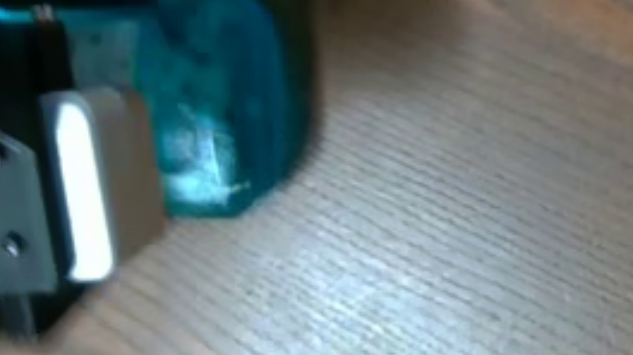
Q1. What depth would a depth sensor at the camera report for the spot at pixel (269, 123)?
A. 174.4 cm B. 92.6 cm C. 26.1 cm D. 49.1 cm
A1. C

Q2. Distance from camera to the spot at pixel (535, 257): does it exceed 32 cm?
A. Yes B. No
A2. B

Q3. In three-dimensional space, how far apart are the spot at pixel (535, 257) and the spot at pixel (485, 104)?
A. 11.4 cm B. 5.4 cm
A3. B

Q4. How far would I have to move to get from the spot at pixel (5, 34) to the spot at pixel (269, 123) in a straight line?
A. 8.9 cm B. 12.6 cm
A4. A

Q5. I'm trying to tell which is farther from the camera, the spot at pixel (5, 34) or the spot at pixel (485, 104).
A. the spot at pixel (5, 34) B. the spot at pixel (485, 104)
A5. B

